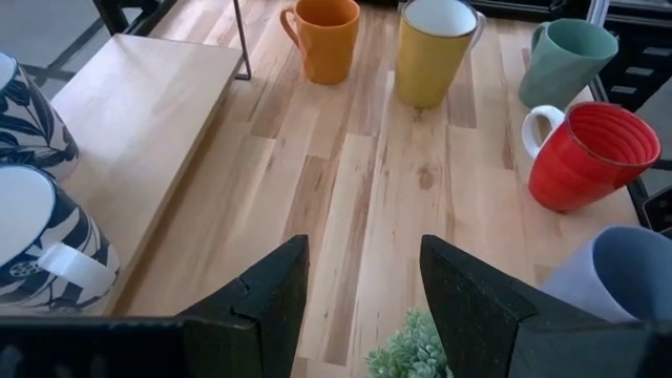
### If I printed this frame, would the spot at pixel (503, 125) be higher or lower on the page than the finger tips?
higher

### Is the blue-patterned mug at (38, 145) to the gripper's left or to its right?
left

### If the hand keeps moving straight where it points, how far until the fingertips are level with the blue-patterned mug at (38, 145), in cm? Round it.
~20 centimetres

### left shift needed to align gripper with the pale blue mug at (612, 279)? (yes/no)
no

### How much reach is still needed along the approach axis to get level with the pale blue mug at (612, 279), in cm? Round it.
~17 centimetres

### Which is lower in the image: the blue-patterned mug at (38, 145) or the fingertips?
the fingertips

